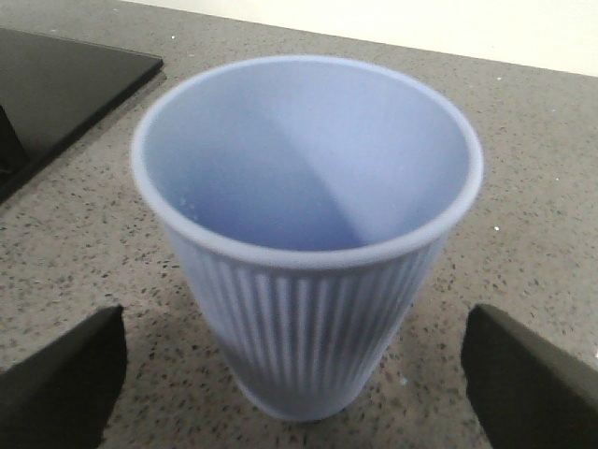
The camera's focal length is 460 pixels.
Camera distance of the point at 379,179, in inches? Leave out the unit. -> 5.8
So how far is the point at 487,65 from the point at 423,198, in inches? Leave out the unit. -> 11.3
is the point at 487,65 behind the point at 494,416 depth-wise -> Yes
What's the distance from my viewpoint to the point at 423,198, in inches? Leave out the unit. -> 5.1
